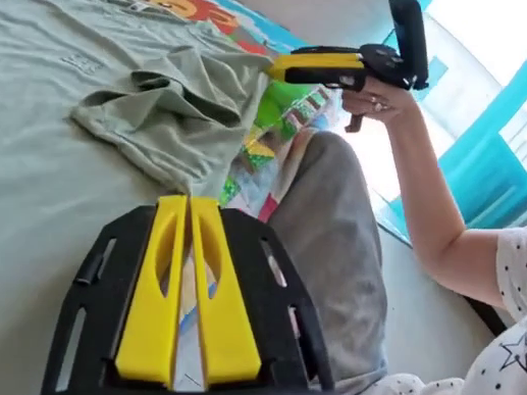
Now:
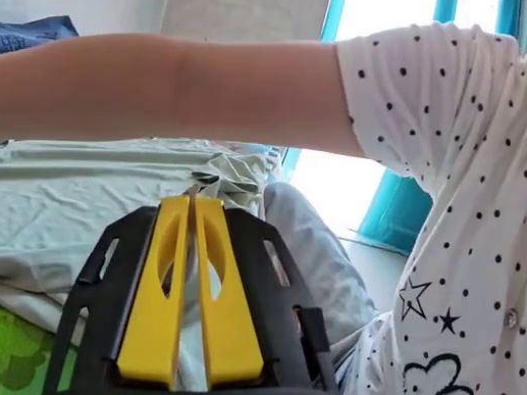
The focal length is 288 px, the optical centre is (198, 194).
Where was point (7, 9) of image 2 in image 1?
out of view
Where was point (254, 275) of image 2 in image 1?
on the gripper
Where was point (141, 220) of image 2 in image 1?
on the gripper
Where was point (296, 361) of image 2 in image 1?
on the gripper
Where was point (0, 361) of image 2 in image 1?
out of view
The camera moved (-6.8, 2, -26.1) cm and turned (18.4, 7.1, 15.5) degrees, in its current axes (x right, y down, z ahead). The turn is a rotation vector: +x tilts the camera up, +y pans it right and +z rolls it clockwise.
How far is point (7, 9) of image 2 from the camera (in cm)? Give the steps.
In image 1: out of view, so can't triangulate
Depth by eye ≈ 96.3 cm
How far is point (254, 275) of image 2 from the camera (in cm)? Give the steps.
In image 1: it moves with the camera, so can't triangulate
Depth by eye ≈ 8.4 cm
